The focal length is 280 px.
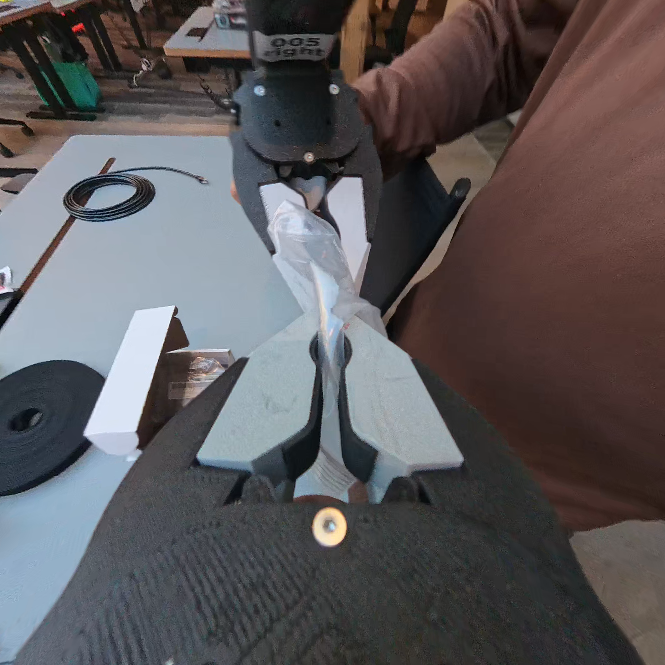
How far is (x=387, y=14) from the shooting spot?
9.882 feet

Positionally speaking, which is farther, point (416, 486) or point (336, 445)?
point (336, 445)

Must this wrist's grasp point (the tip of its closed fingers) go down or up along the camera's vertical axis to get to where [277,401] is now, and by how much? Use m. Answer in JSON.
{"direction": "down", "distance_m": 0.035}

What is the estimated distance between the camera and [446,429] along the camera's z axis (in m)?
0.072

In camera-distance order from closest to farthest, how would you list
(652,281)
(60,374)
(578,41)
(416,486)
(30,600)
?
(416,486) < (652,281) < (578,41) < (30,600) < (60,374)

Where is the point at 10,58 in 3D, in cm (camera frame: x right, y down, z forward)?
(-386.2, -328.4, 334.7)

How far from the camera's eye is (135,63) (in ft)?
11.693

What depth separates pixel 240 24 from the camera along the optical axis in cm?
178.8

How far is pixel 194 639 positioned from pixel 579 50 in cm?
33.1

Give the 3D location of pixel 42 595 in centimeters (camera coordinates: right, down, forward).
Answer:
(-32.2, 29.2, 30.9)

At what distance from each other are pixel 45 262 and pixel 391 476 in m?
0.839

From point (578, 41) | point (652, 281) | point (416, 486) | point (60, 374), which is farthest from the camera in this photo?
point (60, 374)

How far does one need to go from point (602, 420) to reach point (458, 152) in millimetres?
3270

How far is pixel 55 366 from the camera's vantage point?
1.442ft

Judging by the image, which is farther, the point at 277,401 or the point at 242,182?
the point at 242,182

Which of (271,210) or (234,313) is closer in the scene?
(271,210)

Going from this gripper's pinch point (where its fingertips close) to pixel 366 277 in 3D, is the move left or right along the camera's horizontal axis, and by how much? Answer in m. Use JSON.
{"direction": "right", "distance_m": 0.055}

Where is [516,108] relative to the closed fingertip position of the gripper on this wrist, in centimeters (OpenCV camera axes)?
(20.7, -23.8, 16.2)

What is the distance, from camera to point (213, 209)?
72.9cm

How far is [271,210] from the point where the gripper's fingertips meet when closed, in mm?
72

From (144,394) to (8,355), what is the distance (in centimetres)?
40.1

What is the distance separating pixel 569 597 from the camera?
4.5cm

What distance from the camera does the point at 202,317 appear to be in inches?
21.06

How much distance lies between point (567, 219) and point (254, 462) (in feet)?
0.756

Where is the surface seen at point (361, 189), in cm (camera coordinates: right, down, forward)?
(1.8, -9.1, 17.8)

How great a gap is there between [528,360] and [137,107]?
412.3cm

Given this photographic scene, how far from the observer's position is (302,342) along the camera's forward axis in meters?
0.103
